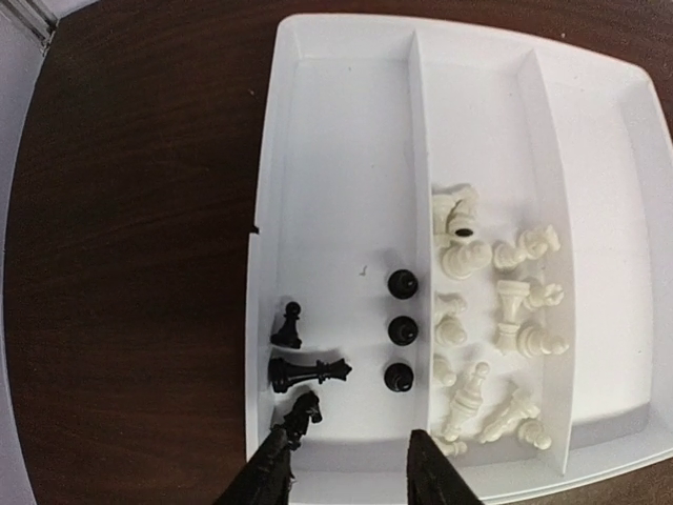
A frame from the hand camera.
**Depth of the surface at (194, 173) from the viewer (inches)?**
Around 8.1 in.

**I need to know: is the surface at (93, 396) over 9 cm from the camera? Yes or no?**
Yes.

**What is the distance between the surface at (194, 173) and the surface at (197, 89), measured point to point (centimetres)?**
My estimate is 6.7 cm.

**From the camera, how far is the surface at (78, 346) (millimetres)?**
It's 190 mm away.

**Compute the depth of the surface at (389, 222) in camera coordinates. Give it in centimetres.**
About 19.6 cm from the camera.

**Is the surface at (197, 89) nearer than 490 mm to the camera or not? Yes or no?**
Yes.

